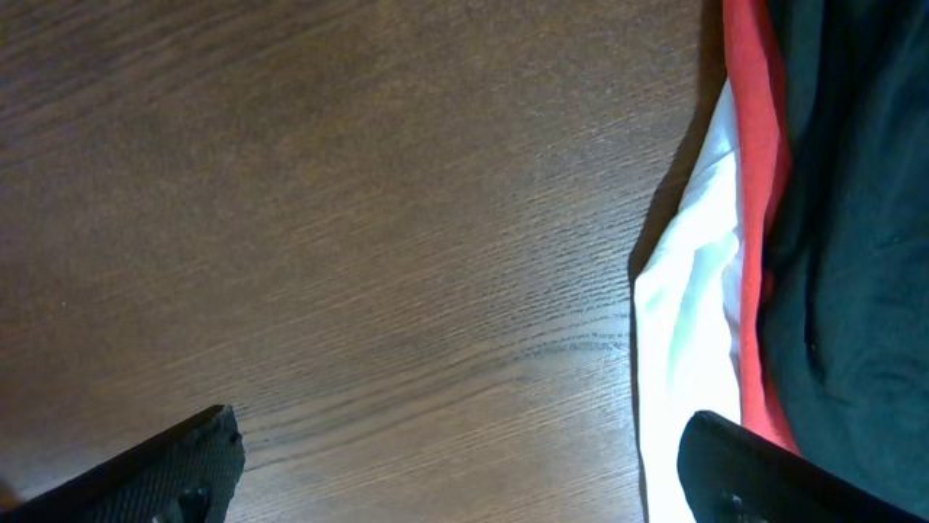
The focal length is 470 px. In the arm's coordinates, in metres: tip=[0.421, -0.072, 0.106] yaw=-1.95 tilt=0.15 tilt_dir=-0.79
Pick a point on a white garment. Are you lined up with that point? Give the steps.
White garment: pixel (688, 282)
Spot straight below the gripper: (446, 260)
Gap right in the picture ≈ 0.110 m
Gap up in the picture ≈ -0.010 m
Picture right, in the arm's axes = (cos(yaw), sin(yaw)) = (cos(-1.95), sin(-1.95)) = (-0.370, -0.929)
Picture up, in the arm's axes = (-sin(yaw), cos(yaw)) = (0.929, -0.370)
Move = gap right × picture right + gap up × picture up = 0.110 × (-0.370, -0.929) + (-0.010) × (0.929, -0.370) = (-0.050, -0.098) m
New position = tip + move = (0.421, -0.072) + (-0.050, -0.098) = (0.371, -0.170) m
Distance to move = √((-0.050)² + (-0.098)²) = 0.110 m
Lined up (within 0.02 m)? 0.110 ≥ 0.02, so no
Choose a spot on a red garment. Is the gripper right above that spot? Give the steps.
Red garment: pixel (752, 55)
Spot straight below the gripper: (446, 260)
Gap right in the picture ≈ 0.113 m
Gap up in the picture ≈ 0.083 m
Picture right, in the arm's axes = (cos(yaw), sin(yaw)) = (cos(-1.95), sin(-1.95)) = (-0.370, -0.929)
Picture up, in the arm's axes = (-sin(yaw), cos(yaw)) = (0.929, -0.370)
Move = gap right × picture right + gap up × picture up = 0.113 × (-0.370, -0.929) + 0.083 × (0.929, -0.370) = (0.035, -0.136) m
New position = tip + move = (0.421, -0.072) + (0.035, -0.136) = (0.456, -0.208) m
Distance to move = √(0.035² + (-0.136)²) = 0.140 m
Lined up (within 0.02 m)? 0.140 ≥ 0.02, so no
